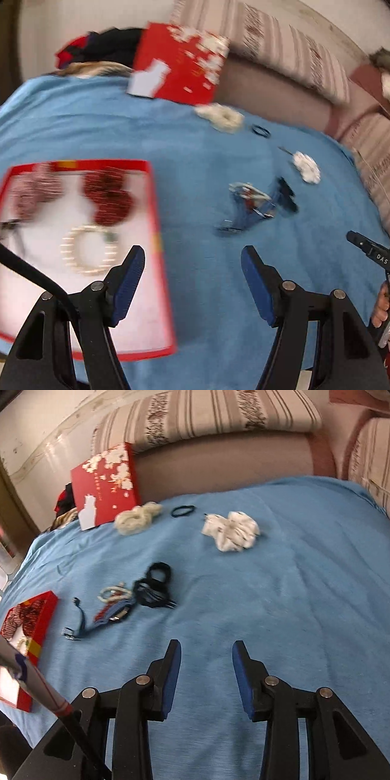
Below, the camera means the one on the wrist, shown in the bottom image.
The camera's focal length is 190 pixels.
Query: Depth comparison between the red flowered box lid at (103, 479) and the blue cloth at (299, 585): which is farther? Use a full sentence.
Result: Of the red flowered box lid at (103, 479) and the blue cloth at (299, 585), the one with the larger depth is the red flowered box lid.
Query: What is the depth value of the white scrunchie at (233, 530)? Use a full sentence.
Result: The distance between the lens and the white scrunchie at (233, 530) is 0.276 metres.
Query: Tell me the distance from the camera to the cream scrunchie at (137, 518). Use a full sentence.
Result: In this image, the depth of the cream scrunchie at (137, 518) is roughly 0.415 metres.
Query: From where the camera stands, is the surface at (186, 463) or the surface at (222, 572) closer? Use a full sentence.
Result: Between the surface at (186, 463) and the surface at (222, 572), the one that comes first in depth is the surface at (222, 572).
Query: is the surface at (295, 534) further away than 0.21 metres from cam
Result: Yes
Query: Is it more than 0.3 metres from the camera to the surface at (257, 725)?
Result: No
